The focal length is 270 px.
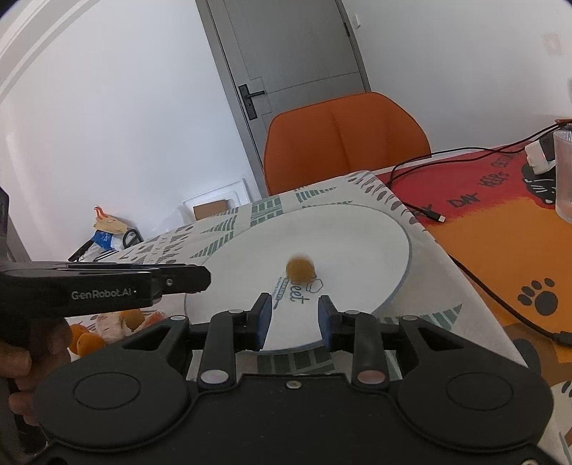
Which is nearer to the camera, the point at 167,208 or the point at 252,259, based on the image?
the point at 252,259

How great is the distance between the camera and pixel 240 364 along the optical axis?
0.19m

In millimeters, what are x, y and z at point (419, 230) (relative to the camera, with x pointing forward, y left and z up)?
(247, -126, 6)

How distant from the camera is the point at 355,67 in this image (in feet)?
4.64

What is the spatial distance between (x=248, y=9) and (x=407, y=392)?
1.88m

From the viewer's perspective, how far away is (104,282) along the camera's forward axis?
0.319 feet

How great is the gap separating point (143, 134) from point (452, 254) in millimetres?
1871

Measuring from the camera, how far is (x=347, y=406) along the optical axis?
1.84 inches

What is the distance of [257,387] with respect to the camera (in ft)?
0.18

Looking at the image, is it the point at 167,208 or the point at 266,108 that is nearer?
the point at 266,108

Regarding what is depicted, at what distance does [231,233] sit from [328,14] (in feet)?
5.44

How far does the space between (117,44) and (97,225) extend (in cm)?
134.7

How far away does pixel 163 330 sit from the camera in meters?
0.08

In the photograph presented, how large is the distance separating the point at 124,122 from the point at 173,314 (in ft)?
5.87

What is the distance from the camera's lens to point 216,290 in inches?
9.83

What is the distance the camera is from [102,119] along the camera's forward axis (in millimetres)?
1408

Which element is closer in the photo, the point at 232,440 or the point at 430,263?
the point at 232,440

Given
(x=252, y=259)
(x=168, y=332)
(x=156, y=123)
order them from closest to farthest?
(x=168, y=332) < (x=252, y=259) < (x=156, y=123)

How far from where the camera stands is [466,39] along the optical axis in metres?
0.52

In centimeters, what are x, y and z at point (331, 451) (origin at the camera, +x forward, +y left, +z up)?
(3.5, -0.7, -3.8)

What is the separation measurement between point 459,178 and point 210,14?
5.686 feet

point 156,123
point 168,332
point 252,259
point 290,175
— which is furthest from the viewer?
point 156,123

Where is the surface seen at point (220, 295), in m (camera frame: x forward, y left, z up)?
(0.247, 0.071, -0.056)
